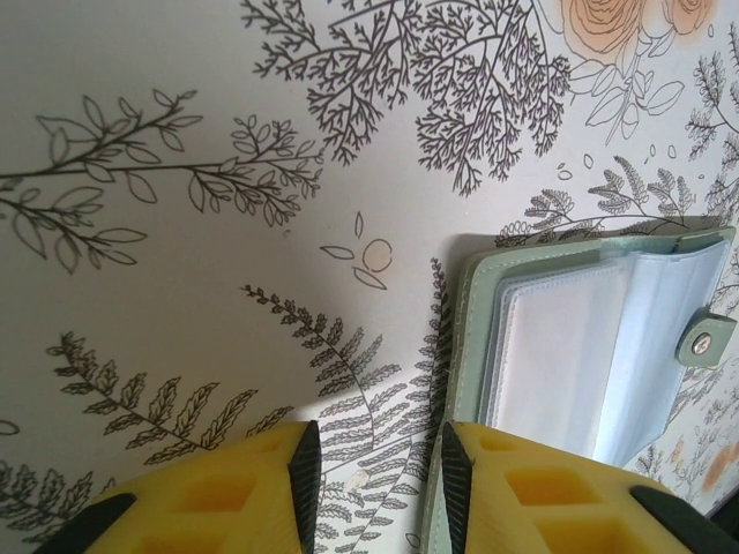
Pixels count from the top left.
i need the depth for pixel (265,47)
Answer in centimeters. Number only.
7.0

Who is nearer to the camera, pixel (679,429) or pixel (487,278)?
pixel (487,278)

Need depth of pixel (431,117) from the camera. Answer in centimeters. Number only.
9.1

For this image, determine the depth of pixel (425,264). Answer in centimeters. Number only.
10.2

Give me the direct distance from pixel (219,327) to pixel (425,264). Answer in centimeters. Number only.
4.7

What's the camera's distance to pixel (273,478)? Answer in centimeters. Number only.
6.7

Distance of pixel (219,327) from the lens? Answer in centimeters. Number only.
7.9

